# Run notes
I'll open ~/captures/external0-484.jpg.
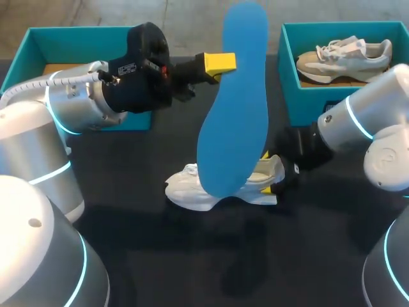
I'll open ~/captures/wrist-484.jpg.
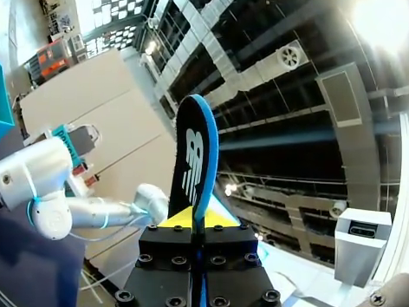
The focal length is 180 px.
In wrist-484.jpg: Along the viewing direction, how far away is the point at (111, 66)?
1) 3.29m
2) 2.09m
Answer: 2) 2.09m
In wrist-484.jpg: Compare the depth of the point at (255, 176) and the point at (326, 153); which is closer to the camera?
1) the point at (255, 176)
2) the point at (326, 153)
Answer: 2) the point at (326, 153)
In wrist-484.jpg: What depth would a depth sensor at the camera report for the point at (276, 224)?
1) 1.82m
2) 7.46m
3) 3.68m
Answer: 2) 7.46m
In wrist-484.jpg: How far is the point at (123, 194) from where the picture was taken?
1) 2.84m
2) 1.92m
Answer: 2) 1.92m
